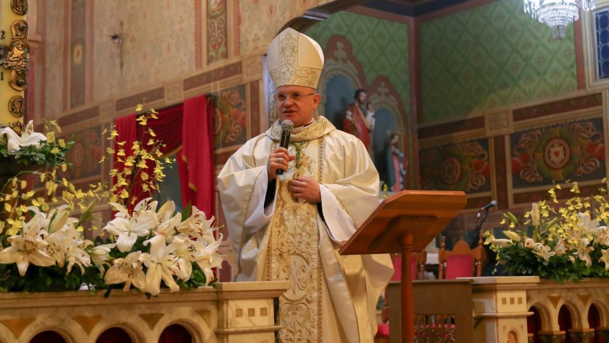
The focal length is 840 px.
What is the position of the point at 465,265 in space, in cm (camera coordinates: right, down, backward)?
(148, 86, -771)

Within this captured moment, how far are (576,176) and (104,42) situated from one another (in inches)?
281

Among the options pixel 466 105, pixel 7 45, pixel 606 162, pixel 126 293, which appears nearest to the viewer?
pixel 126 293

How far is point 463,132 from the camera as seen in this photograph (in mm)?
12086

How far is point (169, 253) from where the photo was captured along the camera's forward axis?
281 cm

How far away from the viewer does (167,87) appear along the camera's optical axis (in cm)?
1164

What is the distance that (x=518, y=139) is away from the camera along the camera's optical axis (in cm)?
1128

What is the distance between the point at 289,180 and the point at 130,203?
1.24 m

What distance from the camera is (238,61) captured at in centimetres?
1045

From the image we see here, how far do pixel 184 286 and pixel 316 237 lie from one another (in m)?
1.17

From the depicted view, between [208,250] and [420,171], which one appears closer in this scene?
[208,250]

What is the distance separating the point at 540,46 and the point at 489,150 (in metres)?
1.56

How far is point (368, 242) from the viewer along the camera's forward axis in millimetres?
3307

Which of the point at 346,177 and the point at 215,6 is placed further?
the point at 215,6

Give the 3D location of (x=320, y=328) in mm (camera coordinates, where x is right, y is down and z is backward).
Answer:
(71, 715, -3836)

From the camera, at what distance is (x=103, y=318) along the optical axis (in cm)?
273

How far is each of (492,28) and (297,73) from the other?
26.9 ft

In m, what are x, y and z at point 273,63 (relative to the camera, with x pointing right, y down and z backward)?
(-0.16, -0.56, -4.36)

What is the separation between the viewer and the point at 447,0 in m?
12.4

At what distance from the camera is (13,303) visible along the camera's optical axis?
2484mm

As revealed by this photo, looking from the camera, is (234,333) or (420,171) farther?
(420,171)

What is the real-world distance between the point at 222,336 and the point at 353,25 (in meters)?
9.53

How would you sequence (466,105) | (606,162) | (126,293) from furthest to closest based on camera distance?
(466,105)
(606,162)
(126,293)
